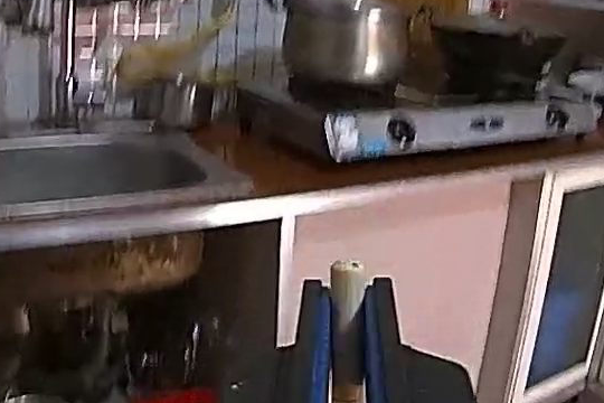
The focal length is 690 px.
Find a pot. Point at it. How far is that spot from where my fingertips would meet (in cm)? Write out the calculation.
Where the fingertips would meet: at (343, 312), depth ≈ 13.1 cm
Pot: at (342, 33), depth ≈ 122.5 cm
Forward = object depth − fingertip depth = 122.5 − 13.1 = 109.4 cm
Right of the fingertips ≈ -0.4 cm
Down from the fingertips ≈ -21.0 cm
Straight-line distance = √(forward² + right² + down²) = √(109.4² + (-0.4)² + (-21.0)²) = 111.4 cm
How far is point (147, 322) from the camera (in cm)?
133.7
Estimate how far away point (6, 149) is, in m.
1.106
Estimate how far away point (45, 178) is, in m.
0.987
